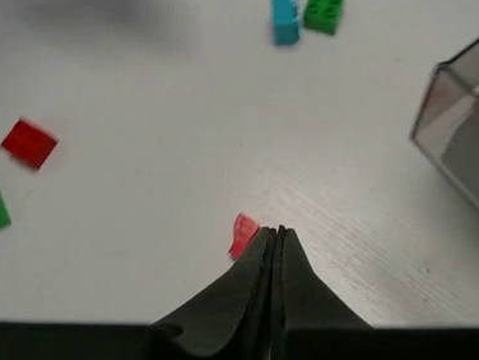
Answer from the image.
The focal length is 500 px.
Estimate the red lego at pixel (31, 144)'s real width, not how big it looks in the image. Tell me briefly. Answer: The real-world width of the red lego at pixel (31, 144) is close to 3.6 cm.
